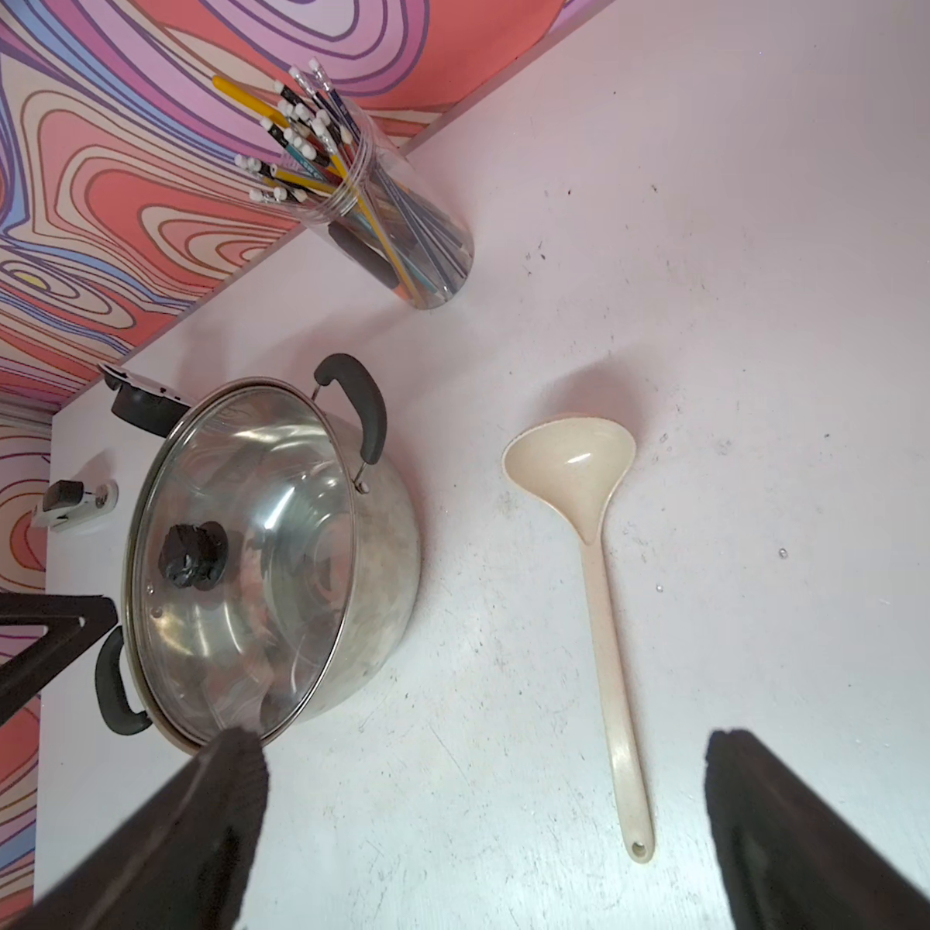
Question: Quick check: fingertips to the spoon at (595, 563), along the approach axis, how far? Answer in centimeters. Number only.
Answer: 24.8

Question: side-to-side offset of the spoon at (595, 563) from fingertips
Answer in centimeters. Number only. Positive means right.
Answer: +7.2

